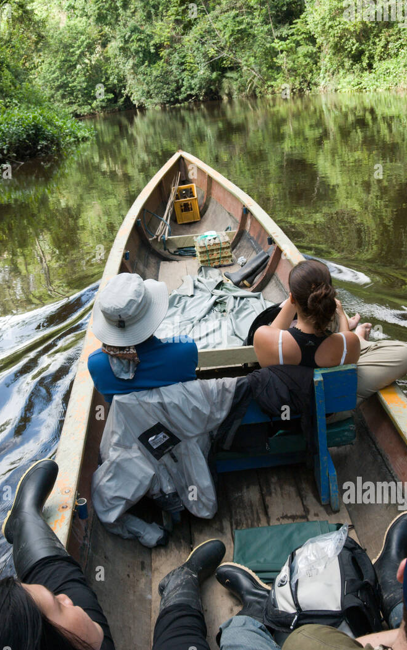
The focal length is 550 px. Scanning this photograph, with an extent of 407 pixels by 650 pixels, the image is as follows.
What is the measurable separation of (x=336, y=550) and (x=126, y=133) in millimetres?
24800

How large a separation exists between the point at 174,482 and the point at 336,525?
738mm

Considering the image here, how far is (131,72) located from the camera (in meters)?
35.1

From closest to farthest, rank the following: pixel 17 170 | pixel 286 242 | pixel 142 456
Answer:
pixel 142 456 < pixel 286 242 < pixel 17 170

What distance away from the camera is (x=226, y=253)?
561 centimetres

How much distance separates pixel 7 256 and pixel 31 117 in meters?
10.6

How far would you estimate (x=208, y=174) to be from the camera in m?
7.41

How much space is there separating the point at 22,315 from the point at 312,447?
15.2ft

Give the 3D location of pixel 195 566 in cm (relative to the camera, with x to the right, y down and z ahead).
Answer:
(-3, 98, 215)

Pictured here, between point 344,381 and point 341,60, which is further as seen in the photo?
point 341,60

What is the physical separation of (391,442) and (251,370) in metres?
0.73

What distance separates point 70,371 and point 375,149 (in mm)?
9073

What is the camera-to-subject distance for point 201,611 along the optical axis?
6.14 feet

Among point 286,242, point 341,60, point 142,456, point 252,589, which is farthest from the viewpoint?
point 341,60

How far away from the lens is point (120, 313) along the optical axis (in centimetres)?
224

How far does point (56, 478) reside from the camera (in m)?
2.15

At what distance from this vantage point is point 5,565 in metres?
3.00

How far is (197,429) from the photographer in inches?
94.3

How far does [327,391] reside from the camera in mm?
2369

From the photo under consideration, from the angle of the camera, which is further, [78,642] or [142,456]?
[142,456]

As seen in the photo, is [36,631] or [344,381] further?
[344,381]

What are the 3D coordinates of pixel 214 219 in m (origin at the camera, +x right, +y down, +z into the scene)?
(0.14, -1.35, 7.16)

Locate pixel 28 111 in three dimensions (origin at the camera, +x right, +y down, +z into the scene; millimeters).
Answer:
(-6044, -7340, 19325)
